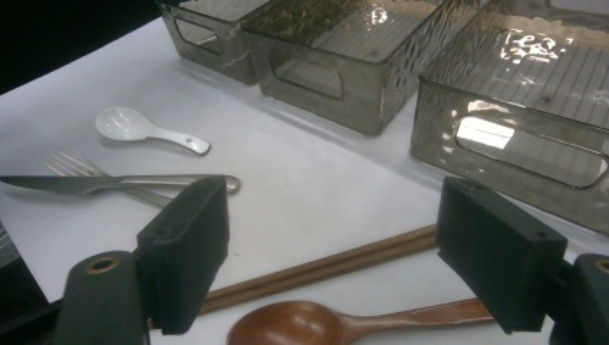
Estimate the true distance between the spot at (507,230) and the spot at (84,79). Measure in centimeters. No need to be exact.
about 52 centimetres
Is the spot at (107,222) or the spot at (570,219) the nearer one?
the spot at (570,219)
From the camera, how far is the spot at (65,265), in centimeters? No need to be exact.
about 24 centimetres
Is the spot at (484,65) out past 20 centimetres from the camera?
yes
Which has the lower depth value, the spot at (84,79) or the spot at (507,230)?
the spot at (507,230)
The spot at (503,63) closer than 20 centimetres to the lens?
no
